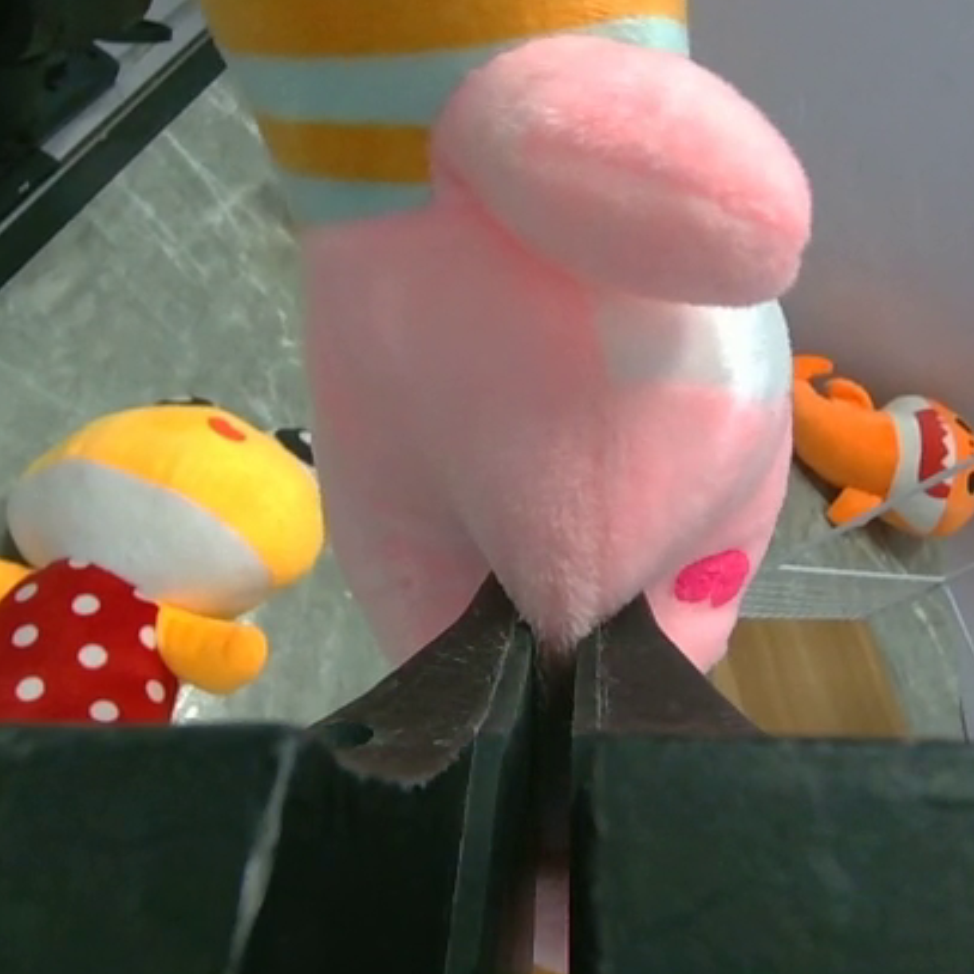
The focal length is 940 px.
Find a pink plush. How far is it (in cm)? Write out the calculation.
Pixel: (549, 352)
Edges: (544, 642), (563, 37)
Size in pixels = √((563 − 544)² + (642 − 37)²) = 605 px
Real size ≈ 6.6 cm
Depth = focal length × real size / size in pixels = 940 × 6.6 / 605 = 10.3 cm
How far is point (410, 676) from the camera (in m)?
0.09
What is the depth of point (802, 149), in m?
0.70
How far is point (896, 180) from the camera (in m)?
0.70
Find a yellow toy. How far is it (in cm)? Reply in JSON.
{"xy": [171, 515], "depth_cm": 33.6}
